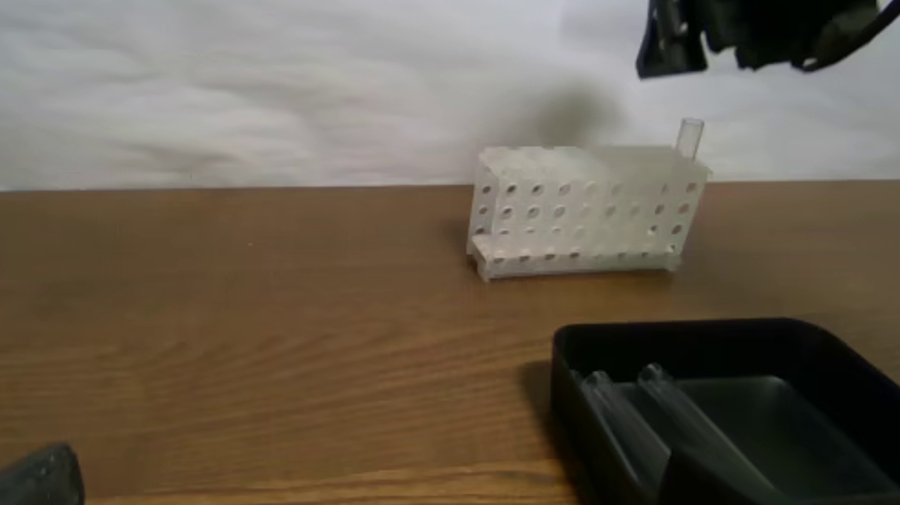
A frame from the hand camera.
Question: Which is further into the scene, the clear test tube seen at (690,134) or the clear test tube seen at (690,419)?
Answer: The clear test tube seen at (690,134)

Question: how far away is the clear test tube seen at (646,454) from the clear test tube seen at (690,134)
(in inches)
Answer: 11.4 inches

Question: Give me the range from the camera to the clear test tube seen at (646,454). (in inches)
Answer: 12.8 inches

